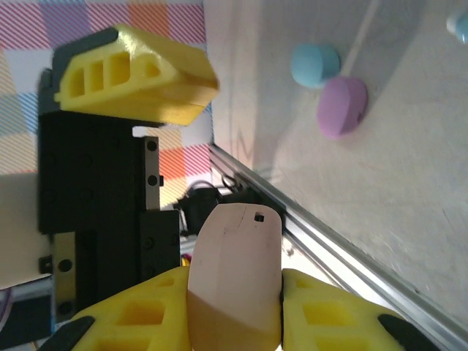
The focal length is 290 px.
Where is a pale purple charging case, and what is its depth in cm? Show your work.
Position in the image: (344, 99)
Endpoints: (331, 138), (350, 77)
Apparent size = sqrt((350 - 331)**2 + (138 - 77)**2) = 64 px
Physical size ~ 5.7 cm
Distance = focal length * physical size / apparent size = 290 * 5.7 / 64 = 25.8 cm
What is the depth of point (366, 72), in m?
0.26
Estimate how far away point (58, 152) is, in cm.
12.9
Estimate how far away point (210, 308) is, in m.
0.07
